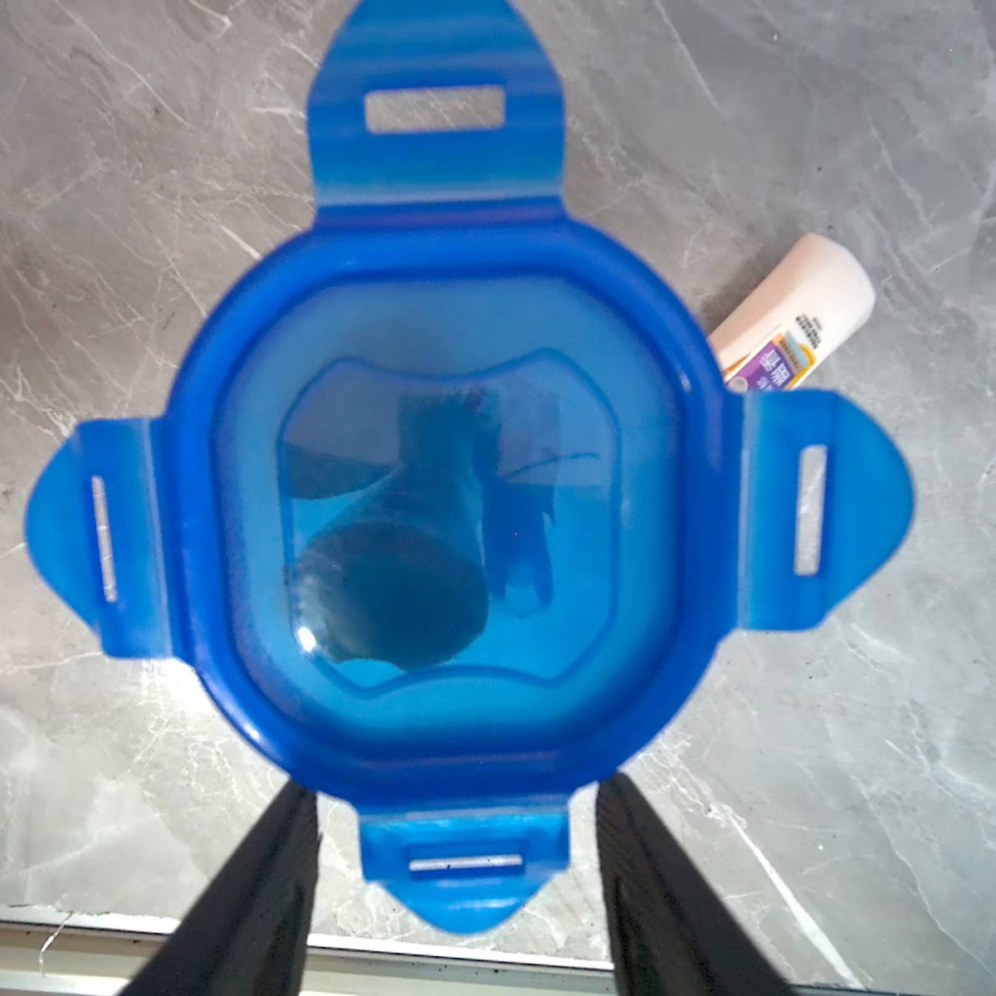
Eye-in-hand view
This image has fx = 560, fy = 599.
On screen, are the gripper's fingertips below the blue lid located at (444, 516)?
Yes.

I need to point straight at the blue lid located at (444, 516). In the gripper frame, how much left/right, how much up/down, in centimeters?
Move 0.3 centimeters left and 4.9 centimeters up.

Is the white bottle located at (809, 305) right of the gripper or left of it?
Looks like right.

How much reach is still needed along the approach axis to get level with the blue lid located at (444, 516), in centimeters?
0.7 centimeters from the fingertips.

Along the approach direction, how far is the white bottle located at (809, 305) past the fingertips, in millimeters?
Approx. 140 millimeters.

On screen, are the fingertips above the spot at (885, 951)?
Yes.

